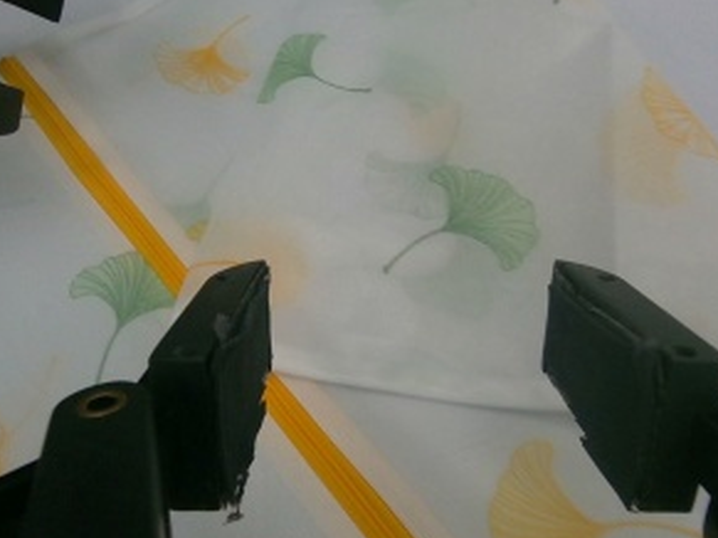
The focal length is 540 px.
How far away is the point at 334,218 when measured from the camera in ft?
0.726

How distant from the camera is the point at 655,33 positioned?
0.265 metres

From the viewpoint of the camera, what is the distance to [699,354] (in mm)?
69

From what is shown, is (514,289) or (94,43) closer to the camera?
(514,289)

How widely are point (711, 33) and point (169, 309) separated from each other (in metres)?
0.287

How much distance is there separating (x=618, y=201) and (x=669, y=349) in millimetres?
164

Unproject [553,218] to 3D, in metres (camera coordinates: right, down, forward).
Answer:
(0.078, -0.020, 0.214)

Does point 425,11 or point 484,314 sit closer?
point 484,314

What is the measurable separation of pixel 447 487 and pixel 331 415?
44mm

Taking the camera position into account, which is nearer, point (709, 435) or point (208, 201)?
point (709, 435)

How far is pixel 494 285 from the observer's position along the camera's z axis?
0.201m

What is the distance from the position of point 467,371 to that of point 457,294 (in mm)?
30

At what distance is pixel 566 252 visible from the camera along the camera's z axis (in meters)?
0.205

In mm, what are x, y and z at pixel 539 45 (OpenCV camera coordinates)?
(90, -111, 266)

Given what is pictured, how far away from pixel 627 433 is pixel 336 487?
114 mm

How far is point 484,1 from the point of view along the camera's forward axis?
28.7 cm

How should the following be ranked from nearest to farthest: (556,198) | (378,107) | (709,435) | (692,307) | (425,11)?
1. (709,435)
2. (692,307)
3. (556,198)
4. (378,107)
5. (425,11)

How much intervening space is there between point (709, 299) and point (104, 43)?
0.311 meters

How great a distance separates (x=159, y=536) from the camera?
1.96 inches

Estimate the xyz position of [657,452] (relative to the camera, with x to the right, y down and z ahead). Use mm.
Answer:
(40, 24, 70)

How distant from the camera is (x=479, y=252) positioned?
0.208m

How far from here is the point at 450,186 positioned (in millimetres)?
225

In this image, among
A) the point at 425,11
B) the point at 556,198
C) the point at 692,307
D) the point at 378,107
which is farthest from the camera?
the point at 425,11
